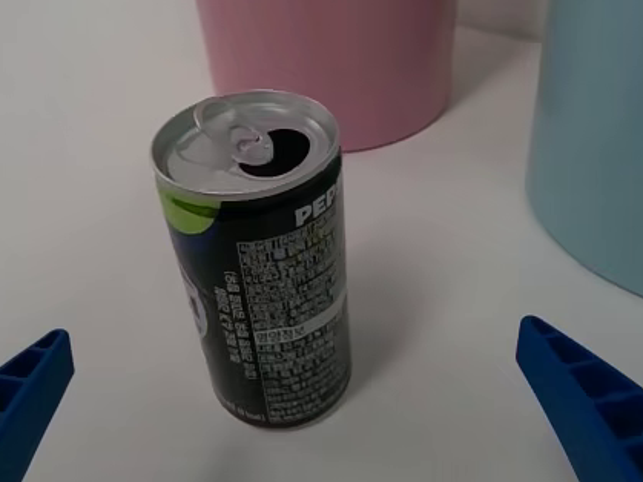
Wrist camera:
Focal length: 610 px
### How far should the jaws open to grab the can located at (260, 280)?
about 4.7 centimetres

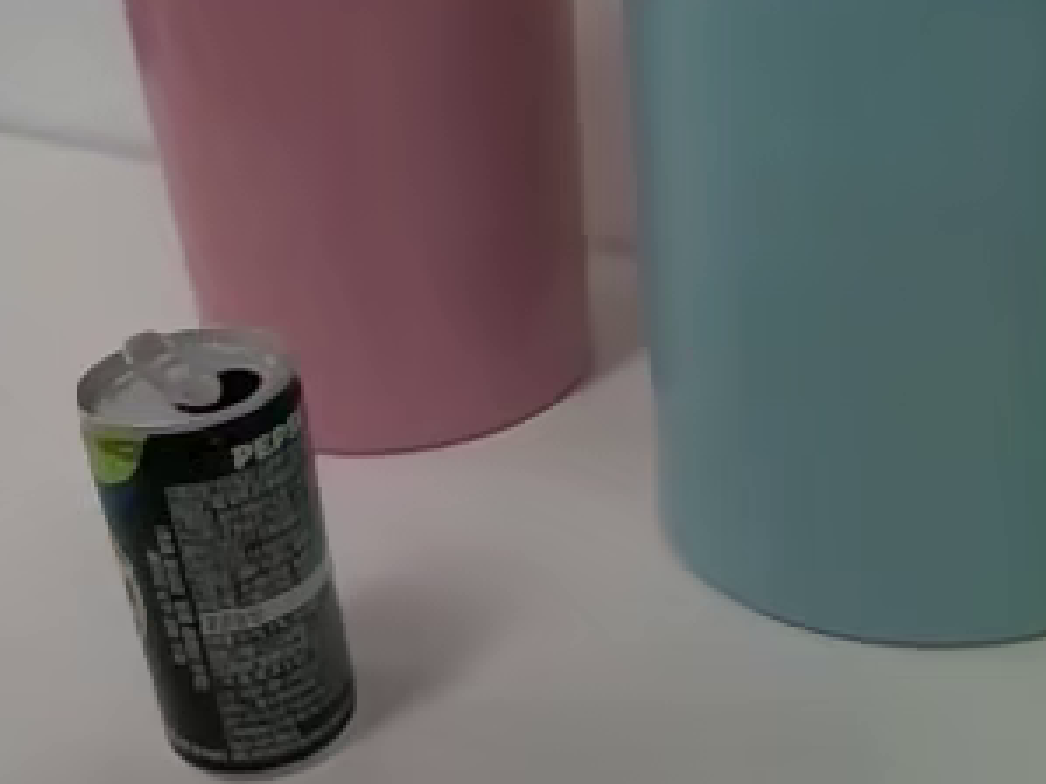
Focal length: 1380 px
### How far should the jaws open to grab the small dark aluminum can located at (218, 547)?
about 5.0 centimetres

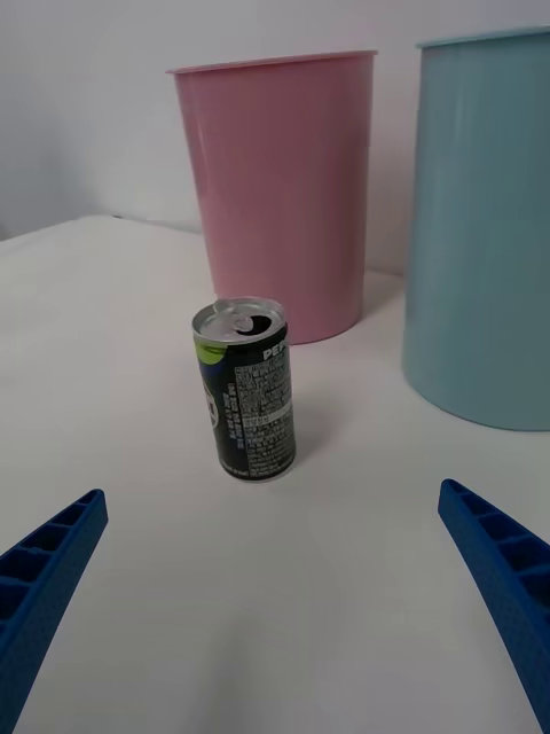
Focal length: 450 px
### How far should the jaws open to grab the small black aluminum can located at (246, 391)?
about 4.8 centimetres

